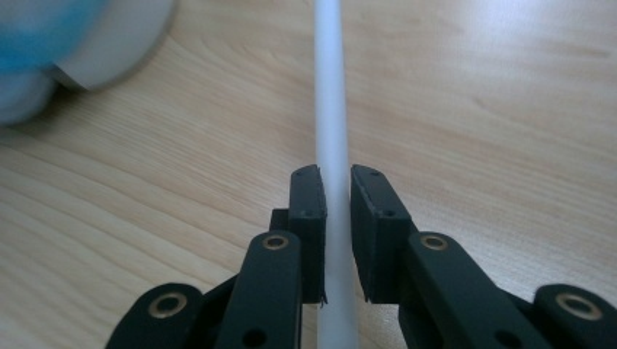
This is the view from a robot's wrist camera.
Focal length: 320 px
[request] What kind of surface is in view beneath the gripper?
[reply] It is a light wooden surface with visible grain.
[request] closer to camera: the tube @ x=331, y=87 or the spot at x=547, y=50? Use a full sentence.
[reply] In this photo, of the tube @ x=331, y=87 and the spot at x=547, y=50, the one closer to the camera is the tube @ x=331, y=87.
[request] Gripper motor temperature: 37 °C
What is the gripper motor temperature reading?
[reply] 37 °C
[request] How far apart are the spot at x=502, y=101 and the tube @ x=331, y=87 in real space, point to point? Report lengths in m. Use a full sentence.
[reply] The tube @ x=331, y=87 lies at a distance from the spot at x=502, y=101 of about 0.092 m.
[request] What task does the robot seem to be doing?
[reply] Gripping a white stick
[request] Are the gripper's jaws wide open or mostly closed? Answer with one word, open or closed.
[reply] Closed
